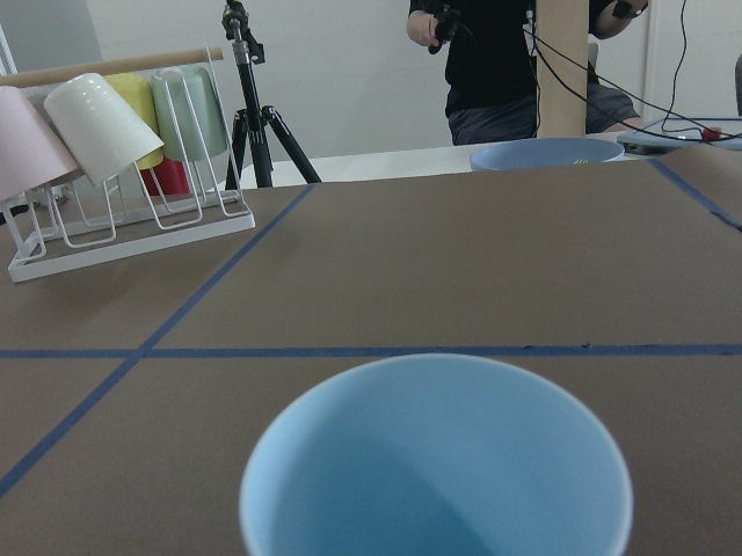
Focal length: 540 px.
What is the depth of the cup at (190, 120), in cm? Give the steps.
Real size ≈ 8.9 cm
Edge pixels: (179, 66), (198, 158)
Apparent size = sqrt((198 - 179)^2 + (158 - 66)^2) = 94 px
Distance = focal length * real size / apparent size = 540 * 8.9 / 94 = 51.1 cm
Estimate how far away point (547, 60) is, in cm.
110.5
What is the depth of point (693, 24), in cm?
210.9
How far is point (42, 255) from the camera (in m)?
0.528
